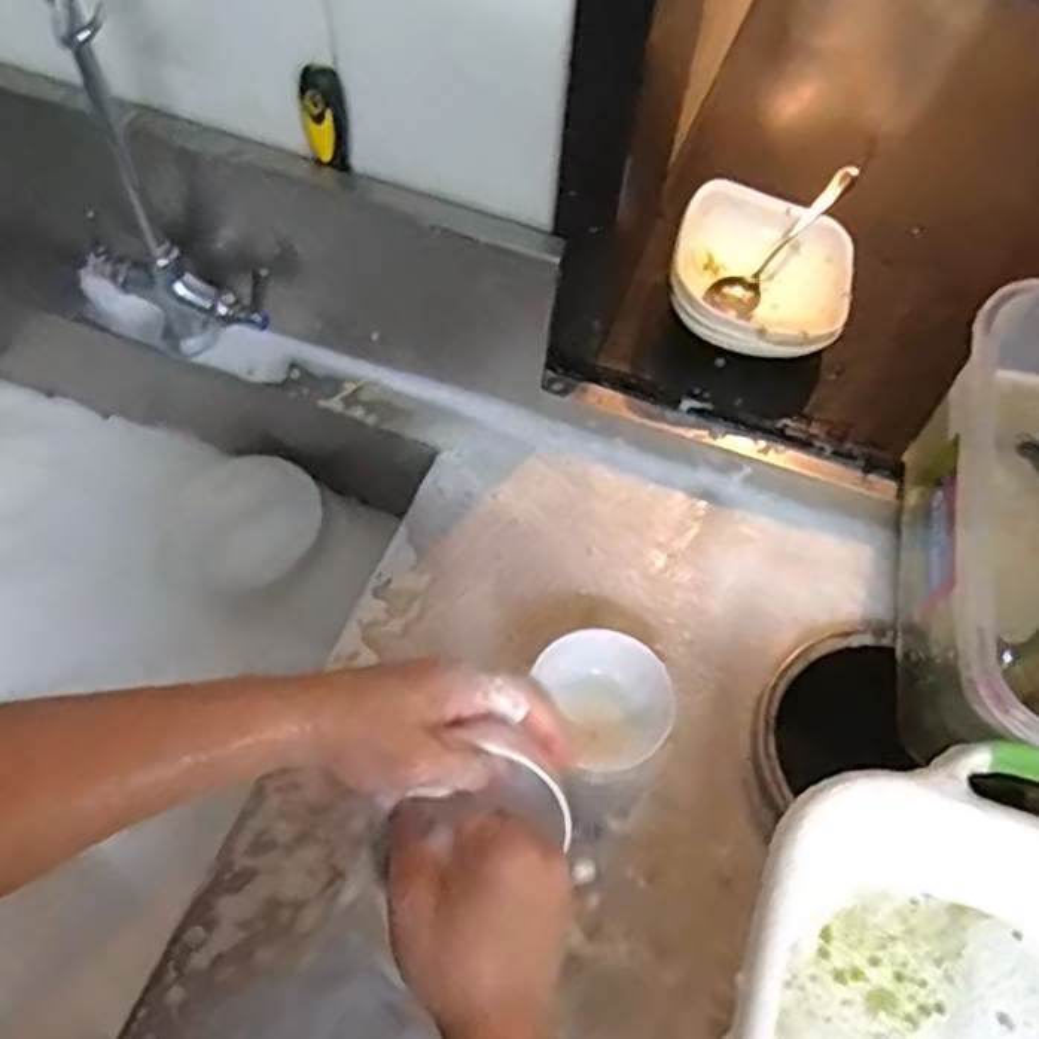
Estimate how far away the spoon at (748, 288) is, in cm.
83.0
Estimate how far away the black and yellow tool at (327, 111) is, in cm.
70.5
